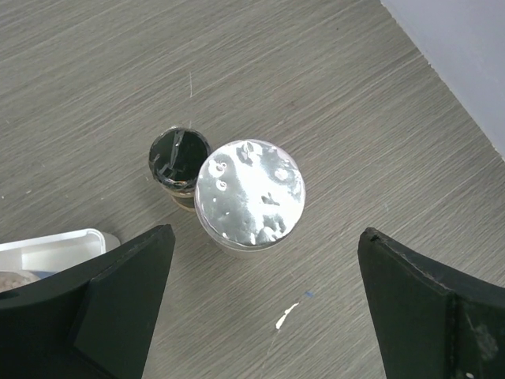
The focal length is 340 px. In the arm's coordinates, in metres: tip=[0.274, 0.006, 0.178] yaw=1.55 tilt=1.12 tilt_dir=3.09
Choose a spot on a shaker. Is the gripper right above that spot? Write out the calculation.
Shaker: pixel (249, 189)
Spot straight below the gripper: (260, 239)
Error right in the picture ≈ -0.006 m
Error up in the picture ≈ 0.025 m
Picture right, in the arm's axes = (cos(yaw), sin(yaw)) = (cos(1.55), sin(1.55)) = (0.021, 1.000)
Picture up, in the arm's axes = (-sin(yaw), cos(yaw)) = (-1.000, 0.021)
Move = error right × picture right + error up × picture up = -0.006 × (0.021, 1.000) + 0.025 × (-1.000, 0.021) = (-0.025, -0.005) m
New position = tip + move = (0.274, 0.006) + (-0.025, -0.005) = (0.249, 0.001) m
Distance to move = √((-0.025)² + (-0.005)²) = 0.025 m
Lined up (within 0.02 m)? 0.025 ≥ 0.02, so no
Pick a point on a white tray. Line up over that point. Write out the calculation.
White tray: pixel (51, 253)
Spot straight below the gripper: (260, 239)
Error right in the picture ≈ -0.171 m
Error up in the picture ≈ 0.002 m
Picture right, in the arm's axes = (cos(yaw), sin(yaw)) = (cos(1.55), sin(1.55)) = (0.021, 1.000)
Picture up, in the arm's axes = (-sin(yaw), cos(yaw)) = (-1.000, 0.021)
Move = error right × picture right + error up × picture up = -0.171 × (0.021, 1.000) + 0.002 × (-1.000, 0.021) = (-0.006, -0.171) m
New position = tip + move = (0.274, 0.006) + (-0.006, -0.171) = (0.268, -0.165) m
Distance to move = √((-0.006)² + (-0.171)²) = 0.171 m
Lined up before moving (within 0.02 m)? 0.171 ≥ 0.02, so no
